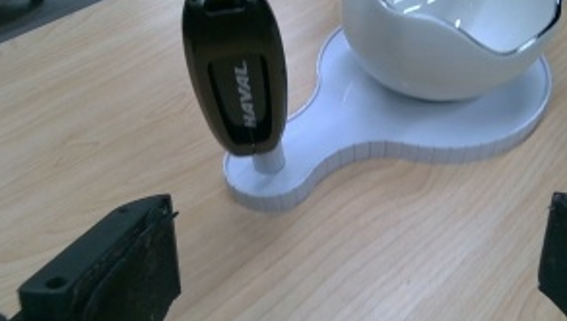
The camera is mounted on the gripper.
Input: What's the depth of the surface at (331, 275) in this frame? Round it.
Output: Along the camera's viewing axis, the surface at (331, 275) is 22 cm out.
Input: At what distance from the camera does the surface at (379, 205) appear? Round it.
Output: By my estimate, the surface at (379, 205) is 25 cm from the camera.
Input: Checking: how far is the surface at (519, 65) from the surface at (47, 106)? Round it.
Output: The straight-line distance between the surface at (519, 65) and the surface at (47, 106) is 34 cm.
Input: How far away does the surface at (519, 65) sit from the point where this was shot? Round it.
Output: The z-distance from the camera to the surface at (519, 65) is 23 cm.
